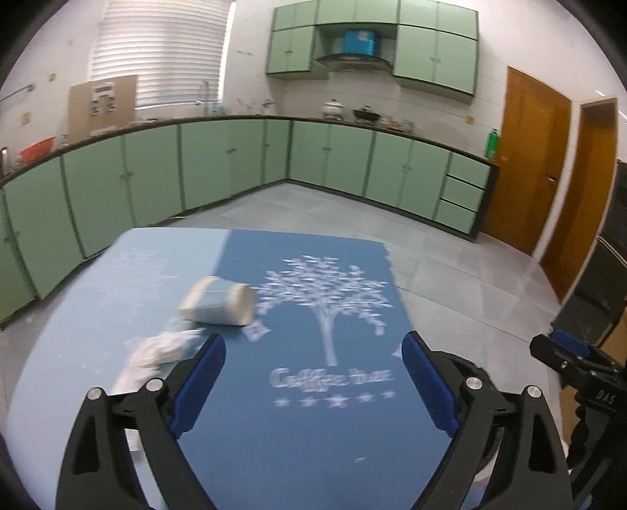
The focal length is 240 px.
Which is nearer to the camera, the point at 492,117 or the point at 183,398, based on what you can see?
the point at 183,398

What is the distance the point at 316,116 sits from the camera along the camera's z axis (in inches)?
100.57

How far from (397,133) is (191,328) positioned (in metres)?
2.18

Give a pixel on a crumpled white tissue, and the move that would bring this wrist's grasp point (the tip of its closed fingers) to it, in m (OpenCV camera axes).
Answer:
(159, 349), offset (-0.157, 0.049, 0.068)

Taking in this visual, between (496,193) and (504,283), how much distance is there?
117.6 cm

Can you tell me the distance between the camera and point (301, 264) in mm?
407

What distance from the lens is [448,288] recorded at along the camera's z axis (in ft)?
4.11

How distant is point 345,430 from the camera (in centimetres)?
18.7

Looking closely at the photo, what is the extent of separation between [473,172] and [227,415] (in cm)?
222.2

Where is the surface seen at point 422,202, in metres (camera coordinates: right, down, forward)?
(0.988, -0.586, 1.975)

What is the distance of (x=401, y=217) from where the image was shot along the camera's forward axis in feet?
6.84

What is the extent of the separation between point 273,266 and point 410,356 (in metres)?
0.32

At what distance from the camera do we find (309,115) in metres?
2.59

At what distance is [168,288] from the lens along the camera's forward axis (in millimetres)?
316

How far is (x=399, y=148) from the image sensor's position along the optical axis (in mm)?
1856

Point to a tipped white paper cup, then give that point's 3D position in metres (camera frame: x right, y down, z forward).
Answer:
(218, 301), at (-0.108, 0.039, 0.256)

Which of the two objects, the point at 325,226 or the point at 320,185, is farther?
the point at 320,185

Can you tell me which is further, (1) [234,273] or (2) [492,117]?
(2) [492,117]

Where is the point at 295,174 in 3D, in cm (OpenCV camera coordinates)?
(-20.3, -102.1, 252.3)
